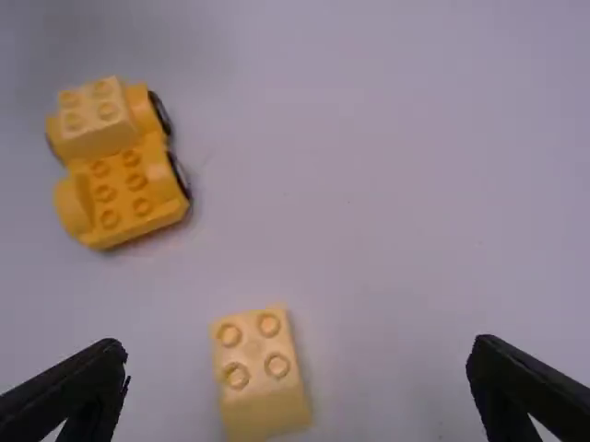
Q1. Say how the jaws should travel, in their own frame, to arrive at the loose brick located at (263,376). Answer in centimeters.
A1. left by 1.4, down by 4.0 and forward by 2.9

